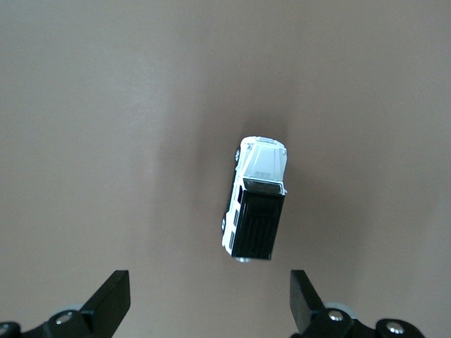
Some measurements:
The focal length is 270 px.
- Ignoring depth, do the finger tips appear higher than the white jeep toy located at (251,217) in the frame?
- no
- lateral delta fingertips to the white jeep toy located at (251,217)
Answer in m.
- right 0.033 meters
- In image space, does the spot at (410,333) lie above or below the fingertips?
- below
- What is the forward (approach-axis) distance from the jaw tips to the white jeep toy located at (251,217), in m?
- 0.103 meters
